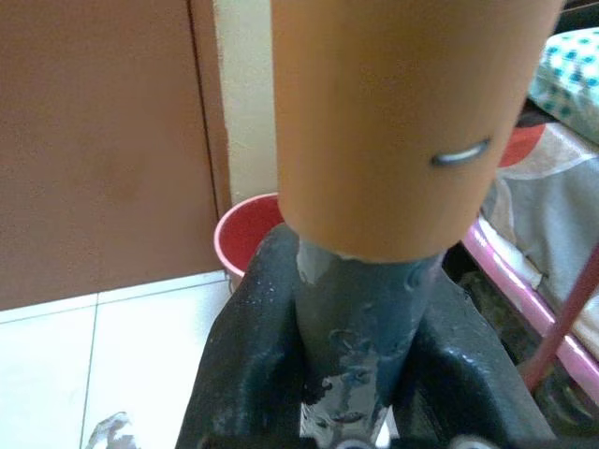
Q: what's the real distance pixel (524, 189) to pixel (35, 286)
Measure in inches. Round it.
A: About 40 in.
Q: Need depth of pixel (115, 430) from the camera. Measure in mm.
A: About 727 mm.
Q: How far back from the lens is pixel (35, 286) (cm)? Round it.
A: About 85 cm.
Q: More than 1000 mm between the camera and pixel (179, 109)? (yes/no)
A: No.
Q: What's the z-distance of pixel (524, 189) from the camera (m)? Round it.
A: About 0.62 m.
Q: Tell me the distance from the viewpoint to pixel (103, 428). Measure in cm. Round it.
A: About 73 cm.
